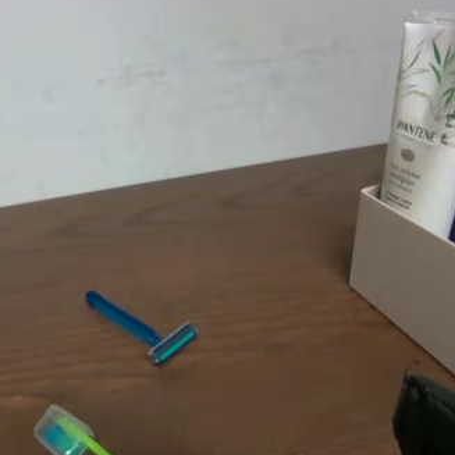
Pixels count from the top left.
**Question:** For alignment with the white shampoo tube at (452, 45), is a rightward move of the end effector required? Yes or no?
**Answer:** yes

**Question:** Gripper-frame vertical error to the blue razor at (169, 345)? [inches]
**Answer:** 5.7 inches down

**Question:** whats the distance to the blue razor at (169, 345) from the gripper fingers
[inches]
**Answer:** 9.7 inches

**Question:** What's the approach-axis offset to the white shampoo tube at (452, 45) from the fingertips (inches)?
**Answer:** 8.5 inches

